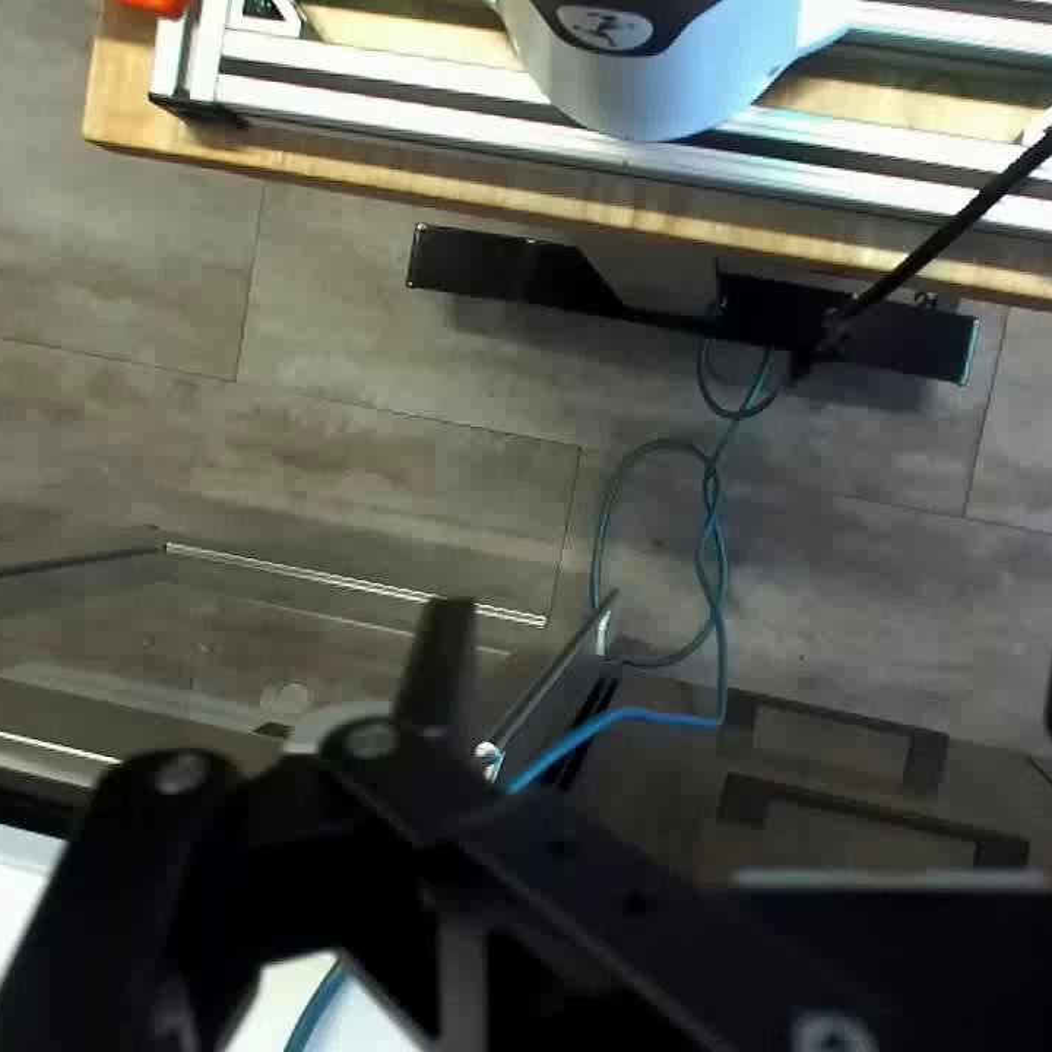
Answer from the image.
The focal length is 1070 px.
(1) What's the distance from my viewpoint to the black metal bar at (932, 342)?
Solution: Approx. 1168 millimetres
